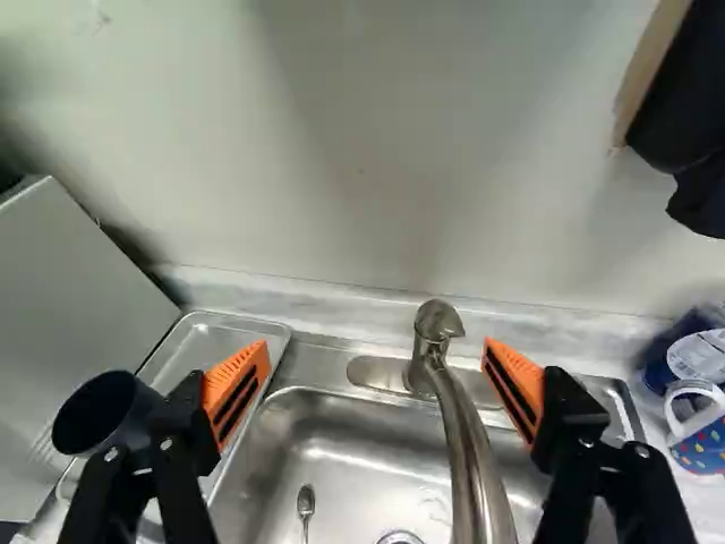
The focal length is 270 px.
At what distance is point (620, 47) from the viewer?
197 mm

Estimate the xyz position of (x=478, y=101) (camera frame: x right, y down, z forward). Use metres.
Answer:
(0.096, -0.164, 0.243)

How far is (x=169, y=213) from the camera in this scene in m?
0.431

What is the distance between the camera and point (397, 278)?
44.1 centimetres

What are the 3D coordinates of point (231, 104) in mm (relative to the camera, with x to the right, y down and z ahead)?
(-152, -191, 289)

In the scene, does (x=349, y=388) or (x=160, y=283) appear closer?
(x=349, y=388)

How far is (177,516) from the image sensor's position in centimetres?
8.1

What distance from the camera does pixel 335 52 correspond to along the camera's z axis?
0.238 meters

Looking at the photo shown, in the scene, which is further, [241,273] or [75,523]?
[241,273]

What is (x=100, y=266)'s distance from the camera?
15.19 inches

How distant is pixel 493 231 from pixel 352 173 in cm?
18.8

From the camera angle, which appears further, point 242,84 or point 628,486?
point 242,84

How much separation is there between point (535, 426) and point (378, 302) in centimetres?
34.4

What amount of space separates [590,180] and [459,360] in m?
0.315

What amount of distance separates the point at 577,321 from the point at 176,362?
691 mm

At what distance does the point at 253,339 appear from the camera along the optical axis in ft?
1.696

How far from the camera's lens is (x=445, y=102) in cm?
25.0
